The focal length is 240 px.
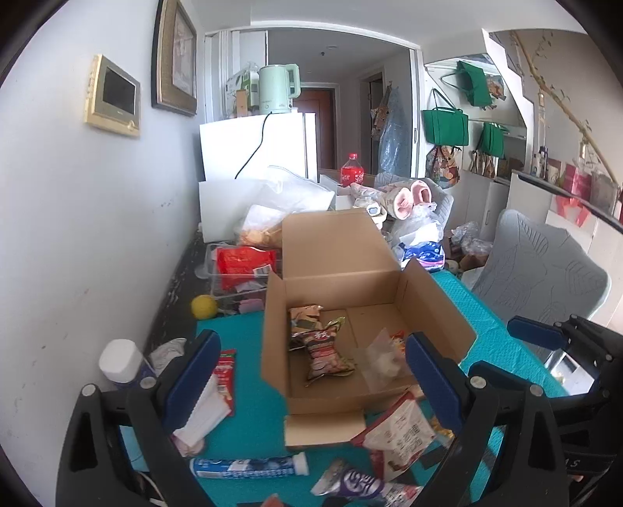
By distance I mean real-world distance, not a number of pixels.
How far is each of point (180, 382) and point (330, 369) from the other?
0.957 feet

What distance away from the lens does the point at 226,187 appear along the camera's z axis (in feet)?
1.716

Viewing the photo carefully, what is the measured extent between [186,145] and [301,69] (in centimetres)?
252.7

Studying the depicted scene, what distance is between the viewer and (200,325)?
44.6cm

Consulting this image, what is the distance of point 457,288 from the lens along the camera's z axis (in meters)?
0.511

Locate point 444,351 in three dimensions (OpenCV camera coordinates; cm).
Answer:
(19.9, 13.0, 29.8)

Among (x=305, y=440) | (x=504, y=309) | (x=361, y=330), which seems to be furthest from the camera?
(x=504, y=309)

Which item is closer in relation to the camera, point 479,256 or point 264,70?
point 264,70

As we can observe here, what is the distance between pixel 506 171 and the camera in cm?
220.4

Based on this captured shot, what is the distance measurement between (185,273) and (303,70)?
3.124m

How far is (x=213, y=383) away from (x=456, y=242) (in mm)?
2047

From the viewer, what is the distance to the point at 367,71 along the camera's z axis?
2.176 m

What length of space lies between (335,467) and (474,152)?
8.807ft

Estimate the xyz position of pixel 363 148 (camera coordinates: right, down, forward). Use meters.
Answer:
(0.717, -1.543, 2.894)

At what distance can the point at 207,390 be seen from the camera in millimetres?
296

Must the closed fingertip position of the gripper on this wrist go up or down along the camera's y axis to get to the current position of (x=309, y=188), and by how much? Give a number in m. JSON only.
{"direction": "up", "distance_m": 0.218}

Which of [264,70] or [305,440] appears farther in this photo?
[264,70]

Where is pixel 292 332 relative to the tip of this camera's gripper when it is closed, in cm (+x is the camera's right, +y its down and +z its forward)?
(-3.1, 8.3, 27.4)

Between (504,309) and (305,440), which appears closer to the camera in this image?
(305,440)

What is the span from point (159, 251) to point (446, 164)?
2.139 metres

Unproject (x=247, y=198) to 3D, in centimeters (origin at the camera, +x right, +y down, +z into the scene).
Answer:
(-15.7, -16.2, 56.3)

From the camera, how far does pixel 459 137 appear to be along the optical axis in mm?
1542

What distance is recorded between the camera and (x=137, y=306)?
0.426 meters

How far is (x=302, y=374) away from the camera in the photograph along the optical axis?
34.8 centimetres

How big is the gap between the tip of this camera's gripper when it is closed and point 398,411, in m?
0.186

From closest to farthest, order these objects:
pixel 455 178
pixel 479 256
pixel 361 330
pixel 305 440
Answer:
pixel 305 440, pixel 361 330, pixel 479 256, pixel 455 178

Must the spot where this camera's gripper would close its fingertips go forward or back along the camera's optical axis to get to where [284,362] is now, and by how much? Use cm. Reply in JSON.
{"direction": "forward", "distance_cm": 16.0}
